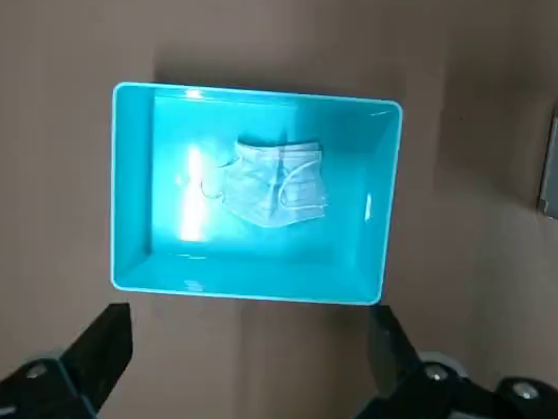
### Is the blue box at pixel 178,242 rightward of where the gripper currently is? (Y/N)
N.

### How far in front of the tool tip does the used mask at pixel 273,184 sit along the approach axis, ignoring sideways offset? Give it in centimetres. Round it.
40 cm.

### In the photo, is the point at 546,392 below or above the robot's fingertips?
Below.

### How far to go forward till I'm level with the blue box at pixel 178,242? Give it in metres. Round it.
0.41 m.

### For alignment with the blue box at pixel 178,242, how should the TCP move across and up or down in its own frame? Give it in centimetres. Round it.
13 cm left and 9 cm down.

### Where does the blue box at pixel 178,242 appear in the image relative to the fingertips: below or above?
Above.

